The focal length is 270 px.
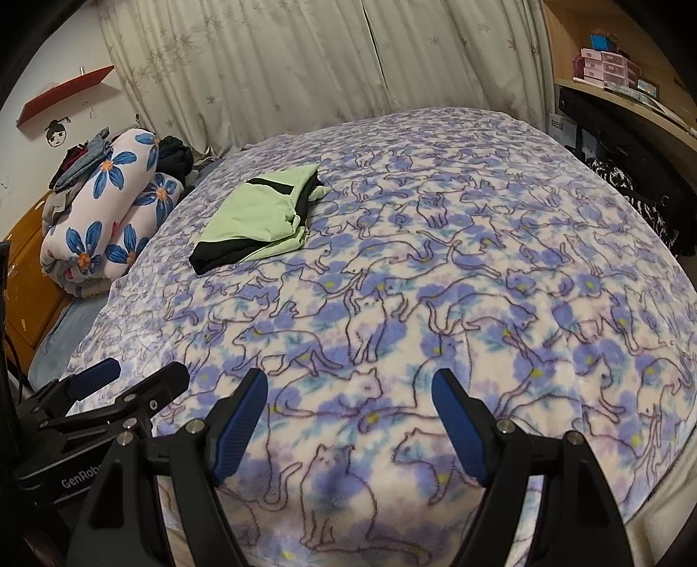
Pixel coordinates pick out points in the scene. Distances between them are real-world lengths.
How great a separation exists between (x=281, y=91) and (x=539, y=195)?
4.431 feet

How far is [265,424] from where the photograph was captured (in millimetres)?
244

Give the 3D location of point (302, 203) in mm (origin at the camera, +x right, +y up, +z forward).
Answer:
(-94, 194, 508)

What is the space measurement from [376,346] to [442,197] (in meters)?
0.350

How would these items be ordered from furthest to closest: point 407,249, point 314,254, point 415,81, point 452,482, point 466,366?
1. point 415,81
2. point 314,254
3. point 407,249
4. point 466,366
5. point 452,482

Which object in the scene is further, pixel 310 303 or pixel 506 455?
pixel 310 303

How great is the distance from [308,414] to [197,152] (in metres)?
1.599

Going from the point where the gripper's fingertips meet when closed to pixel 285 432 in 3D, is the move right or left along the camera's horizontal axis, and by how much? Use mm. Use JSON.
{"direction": "left", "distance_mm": 64}

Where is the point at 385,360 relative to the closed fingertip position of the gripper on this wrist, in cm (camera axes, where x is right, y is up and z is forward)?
(3.7, -2.7, 14.6)

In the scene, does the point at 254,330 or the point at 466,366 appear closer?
the point at 466,366

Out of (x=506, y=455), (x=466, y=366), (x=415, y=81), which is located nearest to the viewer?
(x=506, y=455)

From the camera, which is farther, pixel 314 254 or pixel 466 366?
pixel 314 254

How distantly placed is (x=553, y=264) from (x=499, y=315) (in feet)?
0.455

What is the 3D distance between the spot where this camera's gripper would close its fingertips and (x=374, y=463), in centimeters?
12.3

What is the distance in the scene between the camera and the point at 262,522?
161mm

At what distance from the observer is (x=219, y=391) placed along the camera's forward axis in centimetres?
28.9

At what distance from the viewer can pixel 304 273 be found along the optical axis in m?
0.413

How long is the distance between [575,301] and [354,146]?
0.763 metres

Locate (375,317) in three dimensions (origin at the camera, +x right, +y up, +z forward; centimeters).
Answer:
(3.1, -2.1, 31.9)

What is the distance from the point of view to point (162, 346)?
1.234 ft

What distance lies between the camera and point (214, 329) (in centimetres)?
37.6

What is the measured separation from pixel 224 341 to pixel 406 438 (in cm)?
27.7

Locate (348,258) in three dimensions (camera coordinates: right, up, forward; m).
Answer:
(-0.001, 0.064, 0.414)

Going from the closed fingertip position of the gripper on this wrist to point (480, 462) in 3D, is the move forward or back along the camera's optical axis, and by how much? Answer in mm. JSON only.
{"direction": "back", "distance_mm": 63}

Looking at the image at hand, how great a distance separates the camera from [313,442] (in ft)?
0.724

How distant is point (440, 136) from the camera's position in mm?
697

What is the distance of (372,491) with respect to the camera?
0.174 metres
